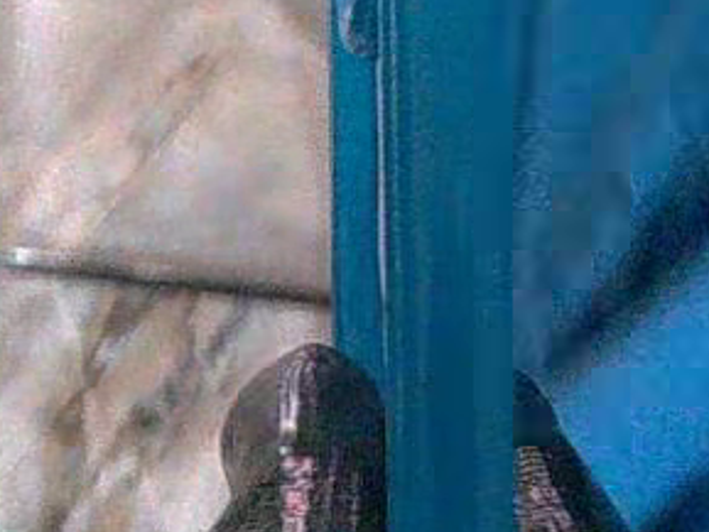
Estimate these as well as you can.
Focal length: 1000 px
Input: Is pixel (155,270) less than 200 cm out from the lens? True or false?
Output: True
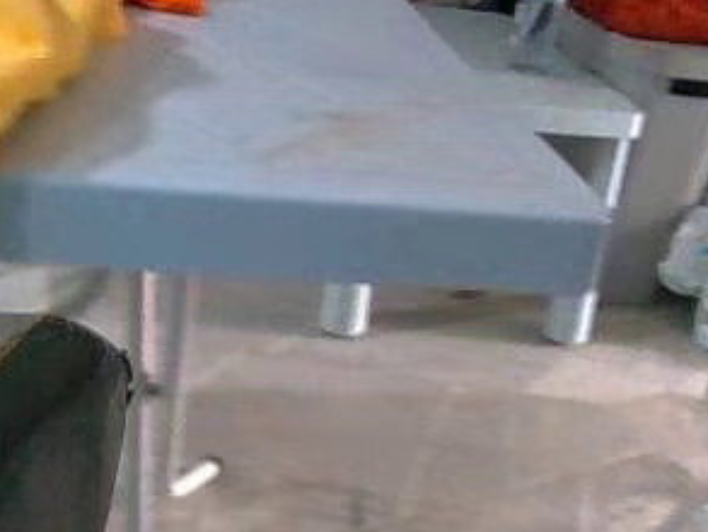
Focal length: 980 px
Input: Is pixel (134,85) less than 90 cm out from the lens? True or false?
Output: True
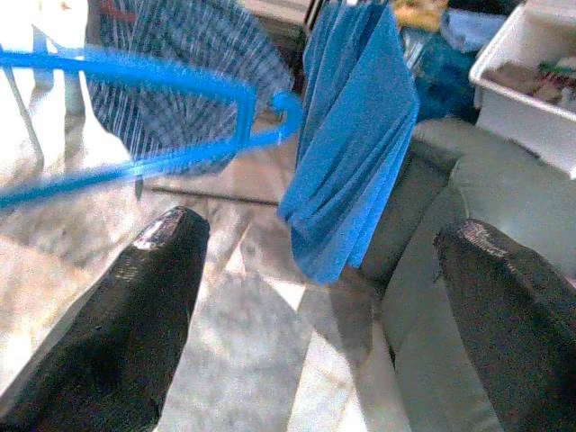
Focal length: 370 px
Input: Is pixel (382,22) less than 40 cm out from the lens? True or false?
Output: False
